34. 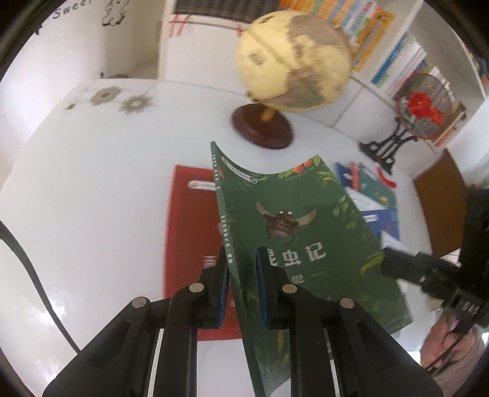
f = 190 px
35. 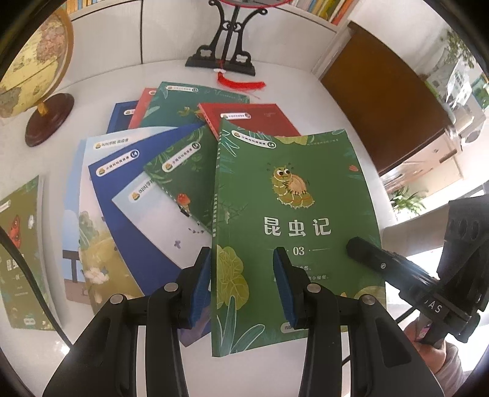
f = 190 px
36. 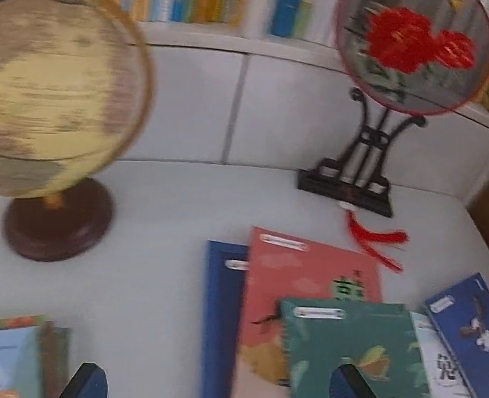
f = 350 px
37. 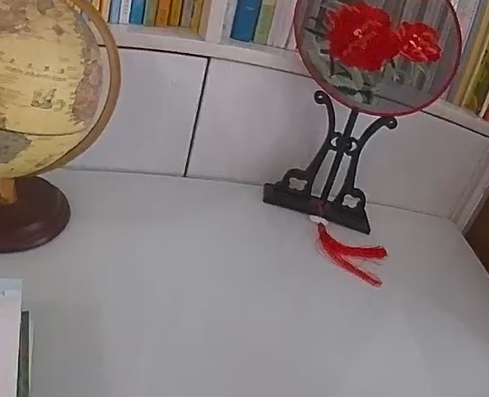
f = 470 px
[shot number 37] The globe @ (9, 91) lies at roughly 319 mm from the camera.
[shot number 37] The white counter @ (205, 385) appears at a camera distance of 366 mm.
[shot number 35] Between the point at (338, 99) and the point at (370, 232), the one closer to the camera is the point at (370, 232).
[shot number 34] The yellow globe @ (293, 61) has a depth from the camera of 176 mm.
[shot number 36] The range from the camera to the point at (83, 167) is 270 mm.
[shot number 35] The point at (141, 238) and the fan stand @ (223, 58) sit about 387 mm from each other.
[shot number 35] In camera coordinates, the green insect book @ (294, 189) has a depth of 179 mm.
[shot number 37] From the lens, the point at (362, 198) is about 638 mm away.
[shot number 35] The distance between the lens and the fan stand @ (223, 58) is 318 mm.
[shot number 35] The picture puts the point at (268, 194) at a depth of 169 mm.
